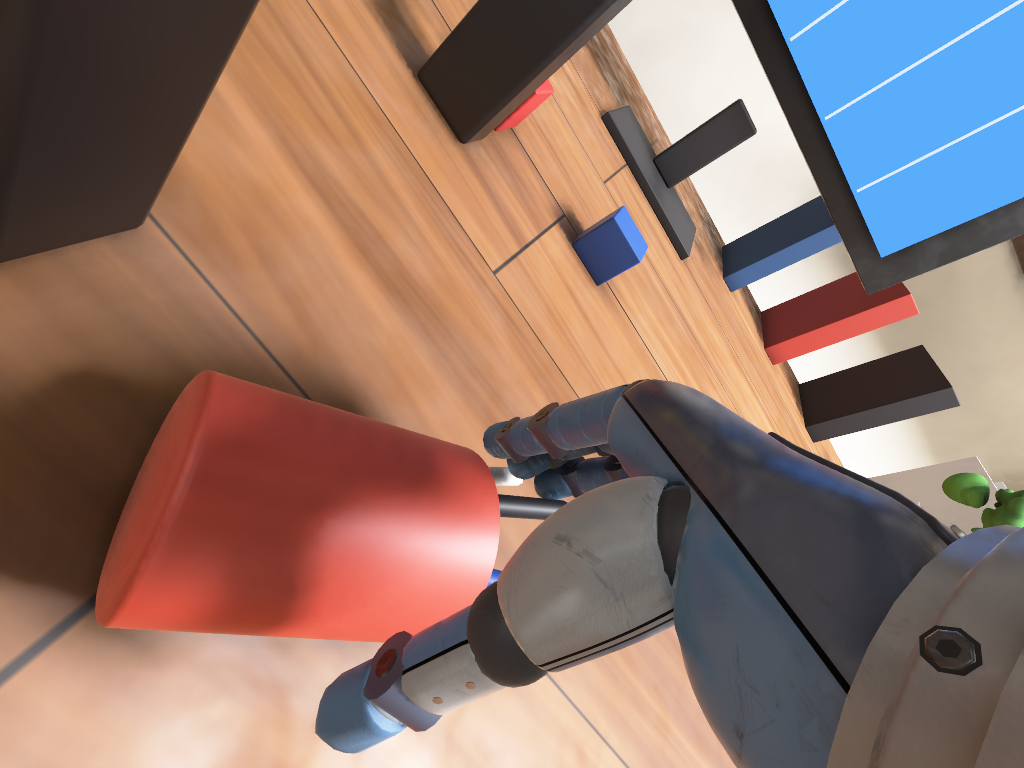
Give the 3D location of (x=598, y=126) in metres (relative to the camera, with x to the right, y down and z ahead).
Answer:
(0.128, -0.381, 0.700)

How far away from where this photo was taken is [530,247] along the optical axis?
0.40 metres

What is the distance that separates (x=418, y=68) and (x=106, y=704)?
404mm

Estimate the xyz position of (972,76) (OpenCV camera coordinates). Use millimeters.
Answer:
(601, -401, 617)

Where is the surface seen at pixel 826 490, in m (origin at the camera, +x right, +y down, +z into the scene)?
(0.042, 0.014, 0.063)

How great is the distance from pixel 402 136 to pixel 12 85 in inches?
9.73

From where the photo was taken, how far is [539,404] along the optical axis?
322 millimetres

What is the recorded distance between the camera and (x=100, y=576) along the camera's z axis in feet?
0.40

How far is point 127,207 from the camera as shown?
0.15 m

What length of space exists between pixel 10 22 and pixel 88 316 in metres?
0.09

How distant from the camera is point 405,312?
0.26 metres

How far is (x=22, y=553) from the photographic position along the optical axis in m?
0.12

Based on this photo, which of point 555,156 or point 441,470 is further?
point 555,156

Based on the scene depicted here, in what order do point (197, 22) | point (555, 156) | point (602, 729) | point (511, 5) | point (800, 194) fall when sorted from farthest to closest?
1. point (800, 194)
2. point (555, 156)
3. point (511, 5)
4. point (602, 729)
5. point (197, 22)

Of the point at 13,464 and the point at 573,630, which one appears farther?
the point at 13,464

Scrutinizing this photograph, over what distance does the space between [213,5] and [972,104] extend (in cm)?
90.7

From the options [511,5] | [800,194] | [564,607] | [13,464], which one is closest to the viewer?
[564,607]

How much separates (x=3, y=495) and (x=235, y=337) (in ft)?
0.26

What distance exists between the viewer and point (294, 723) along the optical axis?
0.498 feet

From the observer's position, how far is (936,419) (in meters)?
2.14

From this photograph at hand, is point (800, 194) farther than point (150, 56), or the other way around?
point (800, 194)

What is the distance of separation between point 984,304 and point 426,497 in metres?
2.58

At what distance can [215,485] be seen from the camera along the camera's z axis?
4.02 inches
